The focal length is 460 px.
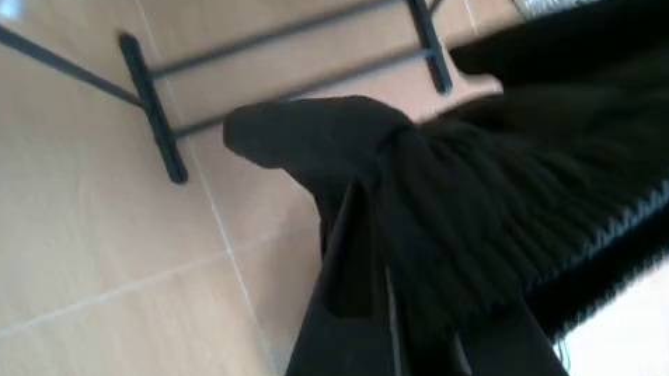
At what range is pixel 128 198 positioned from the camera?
120.3 cm

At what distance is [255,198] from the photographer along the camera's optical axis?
3.978ft

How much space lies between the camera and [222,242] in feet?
3.964

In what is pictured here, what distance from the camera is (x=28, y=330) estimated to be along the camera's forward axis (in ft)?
3.894

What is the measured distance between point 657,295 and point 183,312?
4.382 feet

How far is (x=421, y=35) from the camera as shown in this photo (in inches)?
47.80

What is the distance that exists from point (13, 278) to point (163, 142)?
20.15 inches

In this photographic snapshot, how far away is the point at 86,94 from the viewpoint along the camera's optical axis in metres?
1.202

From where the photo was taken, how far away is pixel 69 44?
47.18 inches

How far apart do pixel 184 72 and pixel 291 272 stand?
1.922 ft

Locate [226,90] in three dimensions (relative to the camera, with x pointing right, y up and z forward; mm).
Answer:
(-277, 253, 1209)

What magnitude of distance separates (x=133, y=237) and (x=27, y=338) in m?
0.363

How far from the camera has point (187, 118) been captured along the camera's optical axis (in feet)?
3.959

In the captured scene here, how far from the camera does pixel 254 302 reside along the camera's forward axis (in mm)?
1207

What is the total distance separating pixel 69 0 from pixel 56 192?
48.6cm

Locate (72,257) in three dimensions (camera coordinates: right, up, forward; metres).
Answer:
(-0.664, -0.177, 1.196)

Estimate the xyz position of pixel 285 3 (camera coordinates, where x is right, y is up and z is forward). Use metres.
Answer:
(-0.126, 0.483, 1.215)

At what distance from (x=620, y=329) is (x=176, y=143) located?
1.338m
